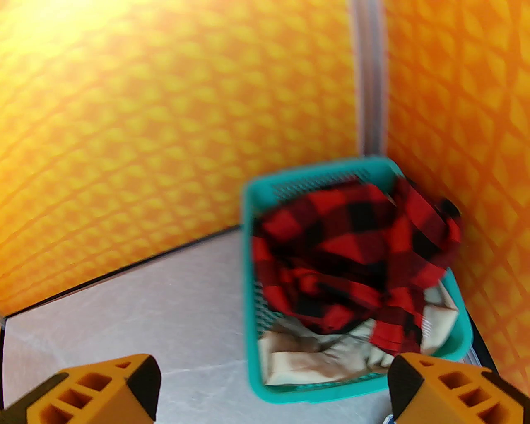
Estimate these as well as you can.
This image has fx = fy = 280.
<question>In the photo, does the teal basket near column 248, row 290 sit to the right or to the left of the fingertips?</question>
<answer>left</answer>
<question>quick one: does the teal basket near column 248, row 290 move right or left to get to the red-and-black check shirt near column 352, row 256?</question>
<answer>right</answer>
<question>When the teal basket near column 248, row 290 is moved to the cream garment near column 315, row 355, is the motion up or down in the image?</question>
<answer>down</answer>
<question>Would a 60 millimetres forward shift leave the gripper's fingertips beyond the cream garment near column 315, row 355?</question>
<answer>nope</answer>
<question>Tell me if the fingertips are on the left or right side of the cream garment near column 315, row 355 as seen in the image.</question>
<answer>left</answer>
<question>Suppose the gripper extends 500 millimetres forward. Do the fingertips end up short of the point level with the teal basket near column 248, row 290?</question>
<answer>nope</answer>
